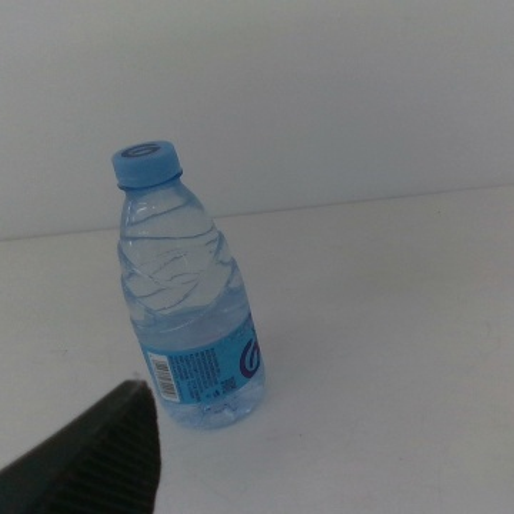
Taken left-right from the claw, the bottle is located 7.9 cm left.
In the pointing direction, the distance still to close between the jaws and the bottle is 21.1 cm.
